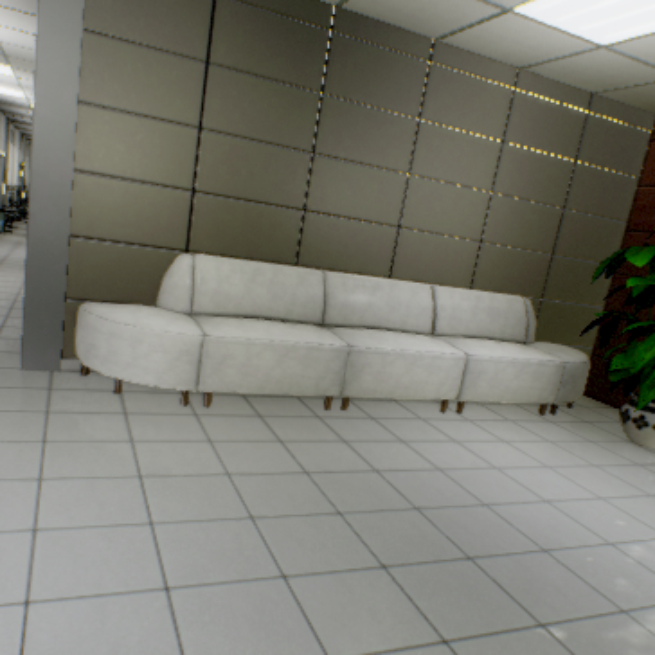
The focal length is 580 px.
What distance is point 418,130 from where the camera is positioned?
18.2ft

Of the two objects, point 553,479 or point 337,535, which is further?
point 553,479

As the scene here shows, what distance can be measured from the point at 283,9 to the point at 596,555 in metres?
4.58

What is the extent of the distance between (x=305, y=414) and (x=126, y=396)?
1.40 m

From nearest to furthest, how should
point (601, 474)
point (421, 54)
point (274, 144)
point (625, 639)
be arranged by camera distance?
point (625, 639) → point (601, 474) → point (274, 144) → point (421, 54)

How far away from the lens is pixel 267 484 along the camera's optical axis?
3286 millimetres

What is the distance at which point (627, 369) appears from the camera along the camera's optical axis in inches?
214

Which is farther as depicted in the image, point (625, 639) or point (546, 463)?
point (546, 463)

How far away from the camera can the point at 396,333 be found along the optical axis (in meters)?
5.39

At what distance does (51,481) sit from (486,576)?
224 cm

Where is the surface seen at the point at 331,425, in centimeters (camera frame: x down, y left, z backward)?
(78, -3, -450)

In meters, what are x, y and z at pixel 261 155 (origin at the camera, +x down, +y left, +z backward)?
(-1.46, 0.57, -5.02)

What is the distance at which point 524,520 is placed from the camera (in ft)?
11.1

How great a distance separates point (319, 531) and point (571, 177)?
5.16 meters

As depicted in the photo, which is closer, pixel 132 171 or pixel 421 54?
pixel 132 171

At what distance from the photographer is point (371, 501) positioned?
3.31m

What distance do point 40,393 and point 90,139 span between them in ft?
6.46

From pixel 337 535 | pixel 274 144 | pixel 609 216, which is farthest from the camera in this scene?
pixel 609 216

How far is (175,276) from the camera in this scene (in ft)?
15.7

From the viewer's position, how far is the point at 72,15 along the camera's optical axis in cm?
424

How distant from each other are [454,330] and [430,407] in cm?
90

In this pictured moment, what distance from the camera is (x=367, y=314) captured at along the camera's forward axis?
5474 millimetres

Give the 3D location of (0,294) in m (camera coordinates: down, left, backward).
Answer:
(-0.41, 4.25, -7.42)
